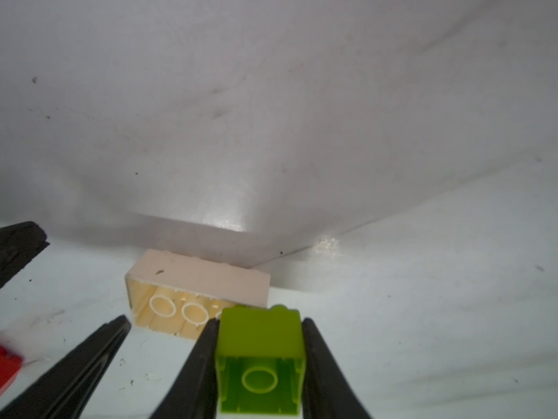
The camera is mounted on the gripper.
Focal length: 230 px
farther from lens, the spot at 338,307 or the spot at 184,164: the spot at 338,307
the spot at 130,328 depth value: 3.5 inches
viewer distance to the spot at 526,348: 5.0 inches
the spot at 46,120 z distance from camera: 3.7 inches
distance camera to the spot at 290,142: 3.6 inches
